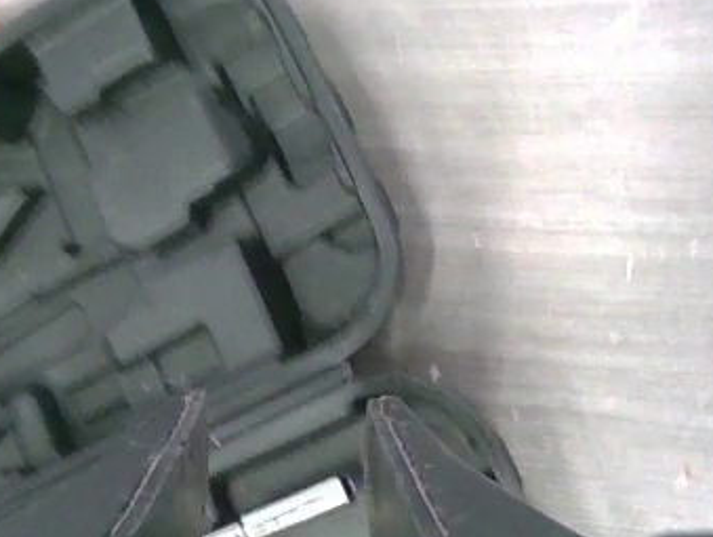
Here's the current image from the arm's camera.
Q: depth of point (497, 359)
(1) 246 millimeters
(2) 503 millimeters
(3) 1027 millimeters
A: 1
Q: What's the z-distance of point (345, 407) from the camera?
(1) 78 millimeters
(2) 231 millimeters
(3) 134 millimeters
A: 2
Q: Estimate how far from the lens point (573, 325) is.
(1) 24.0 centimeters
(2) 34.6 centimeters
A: 1
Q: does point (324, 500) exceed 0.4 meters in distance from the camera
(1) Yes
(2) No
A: 2
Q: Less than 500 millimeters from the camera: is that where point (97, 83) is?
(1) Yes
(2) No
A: 1
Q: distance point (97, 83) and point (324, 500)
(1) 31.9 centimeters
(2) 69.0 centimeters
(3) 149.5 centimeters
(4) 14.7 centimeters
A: 4
